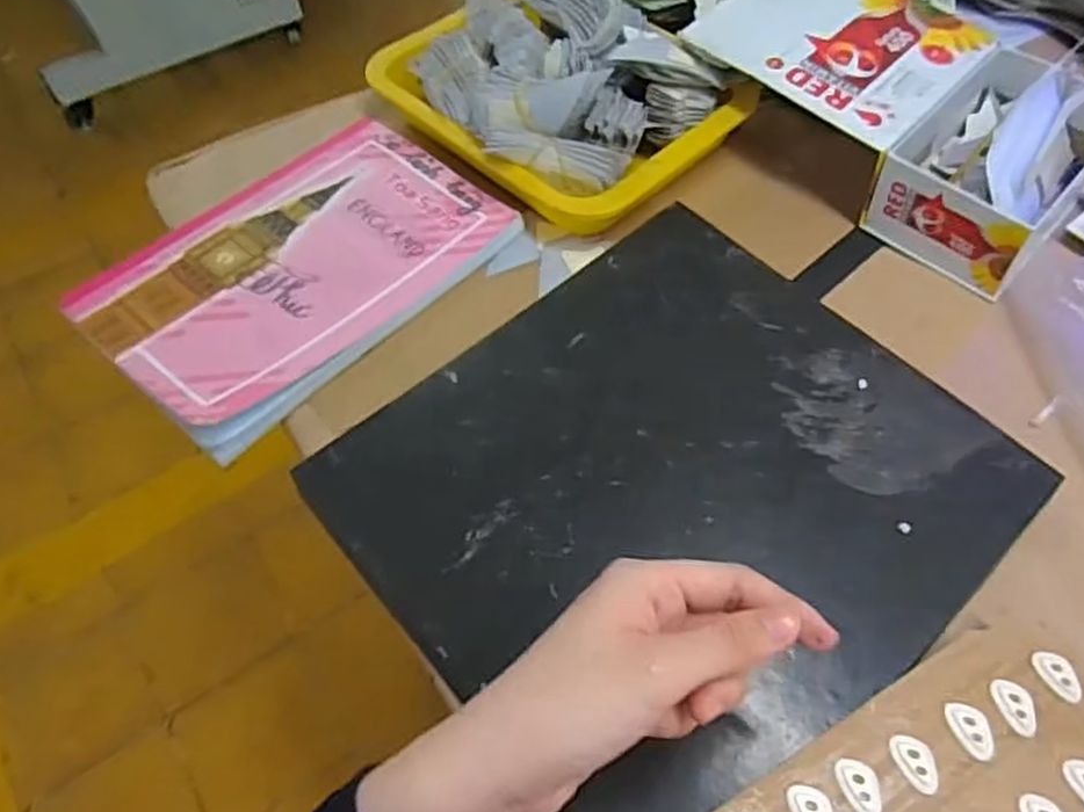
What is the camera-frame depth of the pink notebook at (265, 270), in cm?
51.6
